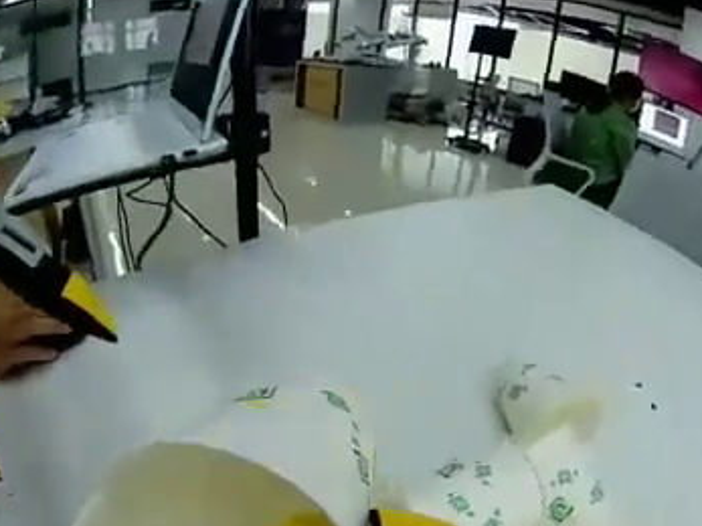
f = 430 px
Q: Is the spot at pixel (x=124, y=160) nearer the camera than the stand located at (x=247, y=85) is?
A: Yes.
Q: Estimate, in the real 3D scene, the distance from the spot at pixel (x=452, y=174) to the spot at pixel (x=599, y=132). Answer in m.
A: 1.687 metres.
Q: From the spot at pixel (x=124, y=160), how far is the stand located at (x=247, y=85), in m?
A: 0.227 metres.
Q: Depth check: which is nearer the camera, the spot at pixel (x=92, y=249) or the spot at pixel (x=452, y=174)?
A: The spot at pixel (x=92, y=249).
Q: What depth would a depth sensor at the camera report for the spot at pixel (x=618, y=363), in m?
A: 0.426 metres.
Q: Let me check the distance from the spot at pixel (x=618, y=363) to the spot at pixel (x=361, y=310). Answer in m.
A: 0.316 metres.
